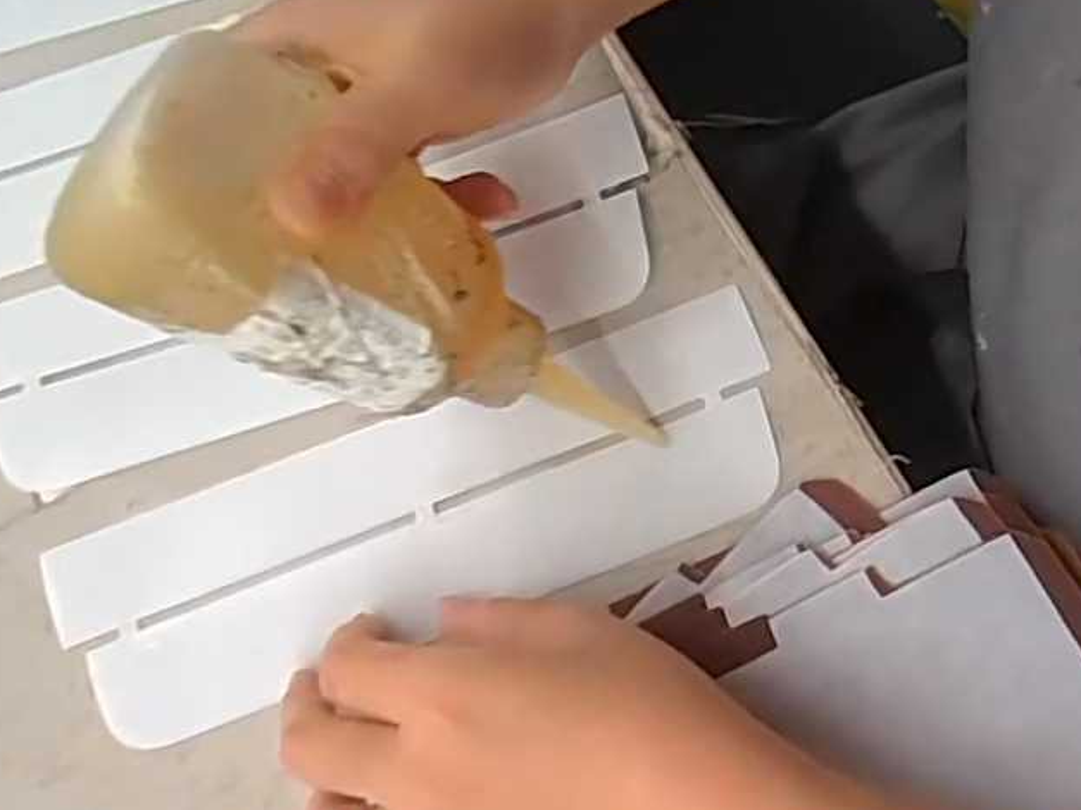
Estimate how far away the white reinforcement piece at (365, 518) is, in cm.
30.9
